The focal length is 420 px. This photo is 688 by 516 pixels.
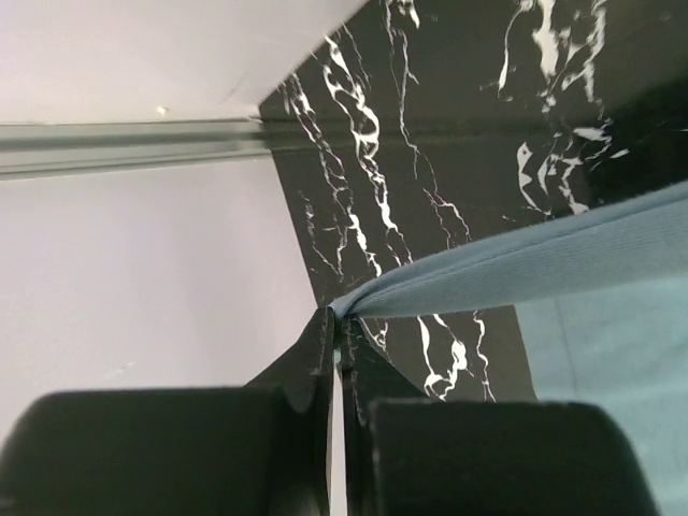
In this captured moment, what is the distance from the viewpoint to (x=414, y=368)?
0.32m

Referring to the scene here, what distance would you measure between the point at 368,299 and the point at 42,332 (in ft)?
0.86

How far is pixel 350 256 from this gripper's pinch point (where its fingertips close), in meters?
0.19

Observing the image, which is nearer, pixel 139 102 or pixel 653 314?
pixel 653 314

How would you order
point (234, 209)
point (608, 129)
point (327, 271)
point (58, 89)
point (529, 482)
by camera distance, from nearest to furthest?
1. point (529, 482)
2. point (608, 129)
3. point (58, 89)
4. point (327, 271)
5. point (234, 209)

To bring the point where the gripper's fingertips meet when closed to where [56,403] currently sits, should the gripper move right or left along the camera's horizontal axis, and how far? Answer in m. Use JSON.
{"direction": "left", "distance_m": 0.022}

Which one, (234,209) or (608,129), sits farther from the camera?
(234,209)

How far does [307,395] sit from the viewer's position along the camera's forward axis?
7.1 centimetres

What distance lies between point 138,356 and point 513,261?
0.944 ft

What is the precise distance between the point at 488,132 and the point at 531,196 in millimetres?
43

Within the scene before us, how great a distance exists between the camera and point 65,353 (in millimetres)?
295

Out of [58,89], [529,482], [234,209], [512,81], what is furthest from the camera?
[234,209]

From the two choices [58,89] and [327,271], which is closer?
[58,89]

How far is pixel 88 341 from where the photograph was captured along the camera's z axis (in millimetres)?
305

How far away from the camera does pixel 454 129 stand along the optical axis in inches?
9.71

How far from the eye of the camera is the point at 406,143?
0.27 metres

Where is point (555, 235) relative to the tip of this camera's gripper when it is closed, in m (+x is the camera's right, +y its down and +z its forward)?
(0.082, -0.029, 0.009)

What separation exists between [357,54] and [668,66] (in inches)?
7.14

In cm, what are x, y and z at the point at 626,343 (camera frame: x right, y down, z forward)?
(14.8, 4.3, 21.9)

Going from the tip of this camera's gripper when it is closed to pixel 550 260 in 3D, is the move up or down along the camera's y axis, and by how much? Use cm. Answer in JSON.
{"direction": "up", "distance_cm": 2.0}

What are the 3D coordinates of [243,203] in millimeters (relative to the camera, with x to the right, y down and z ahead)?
(-98, -56, 403)

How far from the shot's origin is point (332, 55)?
0.995 ft

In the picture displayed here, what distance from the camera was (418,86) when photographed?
0.845 feet

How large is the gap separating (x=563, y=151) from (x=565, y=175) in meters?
0.01

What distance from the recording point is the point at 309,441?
47mm

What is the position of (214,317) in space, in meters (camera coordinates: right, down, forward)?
(-0.115, 0.049, 0.366)

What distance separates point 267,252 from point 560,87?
0.936ft
